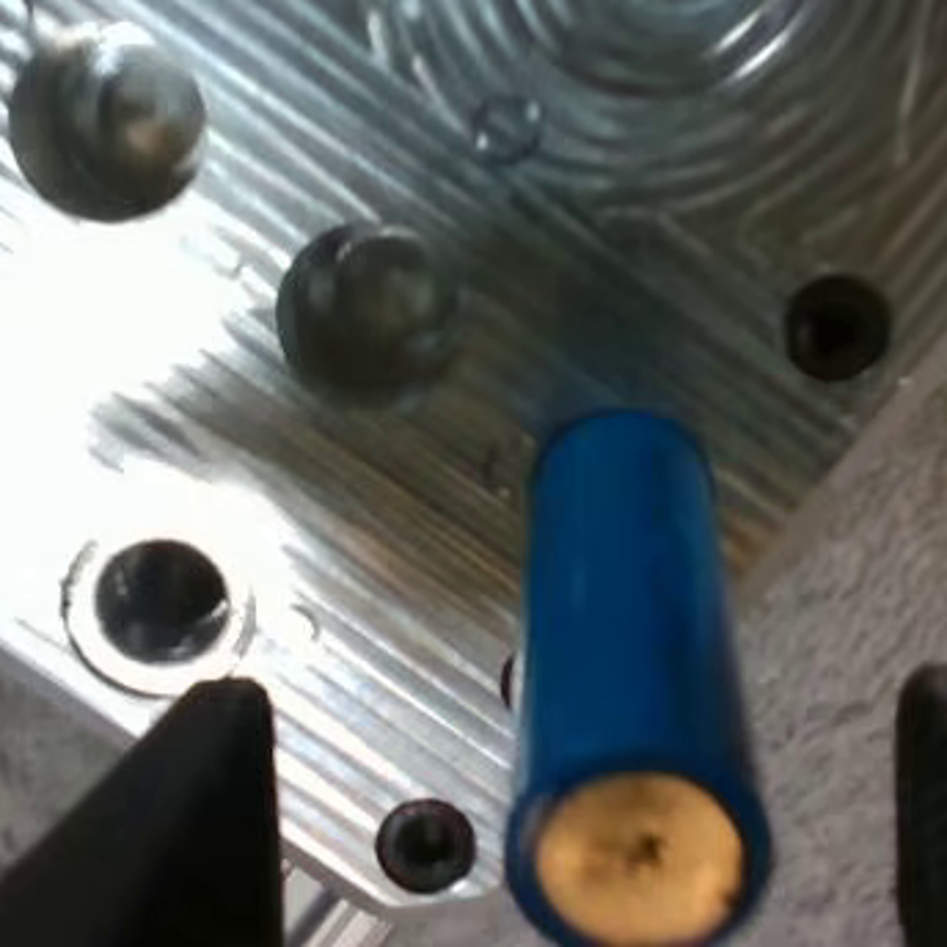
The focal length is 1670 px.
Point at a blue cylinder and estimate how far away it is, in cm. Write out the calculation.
Pixel: (637, 830)
Opposite edges: (524, 678), (736, 678)
Size in the image = 736 - 524 = 212 px
Actual size ≈ 1.7 cm
Depth = focal length · actual size / size in the image = 1670 · 1.7 / 212 = 13.4 cm
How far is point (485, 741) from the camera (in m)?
0.169
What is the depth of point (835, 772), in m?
0.229
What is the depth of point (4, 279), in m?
0.160
